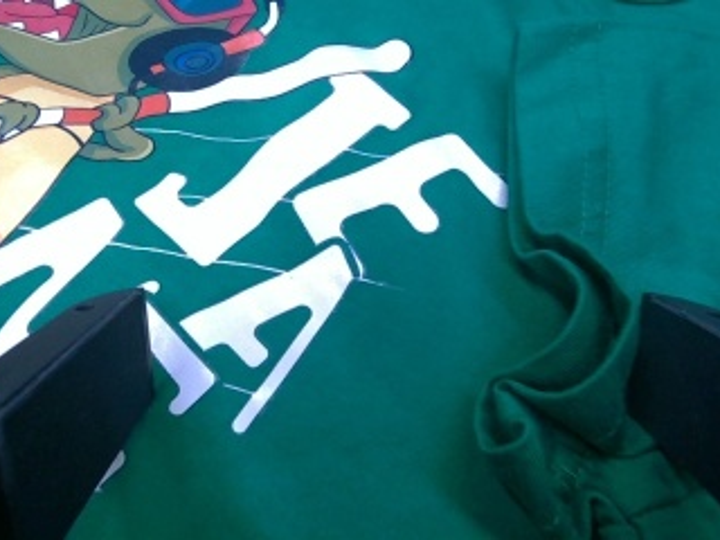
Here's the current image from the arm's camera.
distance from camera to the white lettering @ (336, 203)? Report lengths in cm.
11.4 centimeters

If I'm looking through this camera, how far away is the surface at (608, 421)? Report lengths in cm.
7.9 centimeters

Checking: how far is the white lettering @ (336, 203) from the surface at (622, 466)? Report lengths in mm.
75 millimeters

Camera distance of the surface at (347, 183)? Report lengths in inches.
4.6 inches

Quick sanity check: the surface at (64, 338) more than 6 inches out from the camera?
no

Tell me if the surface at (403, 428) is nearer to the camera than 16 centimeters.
yes

